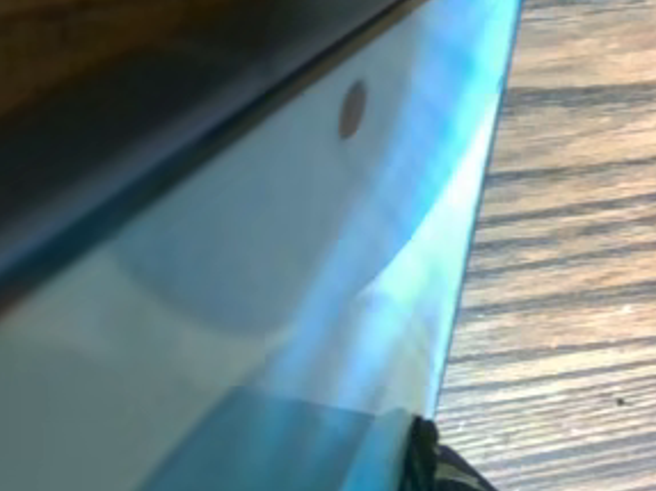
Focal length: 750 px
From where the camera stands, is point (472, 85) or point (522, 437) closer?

point (472, 85)

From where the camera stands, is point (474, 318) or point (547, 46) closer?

point (547, 46)

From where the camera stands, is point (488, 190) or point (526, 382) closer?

point (488, 190)

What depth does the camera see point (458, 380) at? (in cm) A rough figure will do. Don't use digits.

eleven centimetres

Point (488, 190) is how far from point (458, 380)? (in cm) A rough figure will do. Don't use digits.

three centimetres

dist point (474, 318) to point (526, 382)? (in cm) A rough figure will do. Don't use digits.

two centimetres

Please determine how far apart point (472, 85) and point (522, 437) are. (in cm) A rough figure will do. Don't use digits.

seven centimetres

